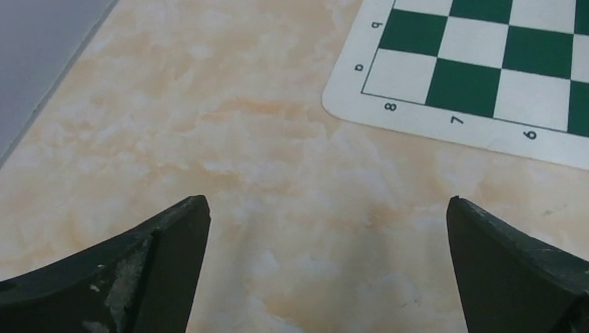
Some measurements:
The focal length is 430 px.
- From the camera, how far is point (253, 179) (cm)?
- 23.3 centimetres.
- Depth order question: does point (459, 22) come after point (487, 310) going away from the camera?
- Yes.
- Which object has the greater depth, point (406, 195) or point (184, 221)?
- Point (406, 195).
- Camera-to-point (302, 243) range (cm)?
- 21.0 centimetres.
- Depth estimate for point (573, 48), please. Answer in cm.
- 23.7 centimetres.
